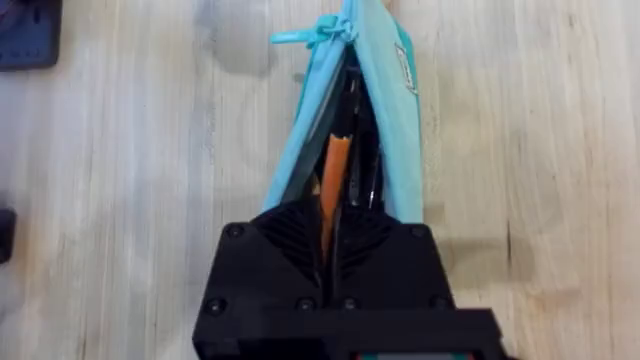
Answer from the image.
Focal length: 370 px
Measured in 3D, the distance from the spot at pixel x=70, y=93 to the spot at pixel x=306, y=163 is 254 mm.
Measured in 3D, the distance from the spot at pixel x=592, y=140 to the spot at pixel x=223, y=150 is 283 mm.
Measured in 3D, the distance from the spot at pixel x=597, y=210 to the spot at pixel x=156, y=58 is 370 mm.
Between the spot at pixel x=70, y=93 and the spot at pixel x=592, y=140, the lens is nearest to the spot at pixel x=592, y=140.
The camera sees the spot at pixel x=156, y=58 at a depth of 320 mm.
Relative to the camera, the spot at pixel x=223, y=150 sits at a depth of 303 mm.
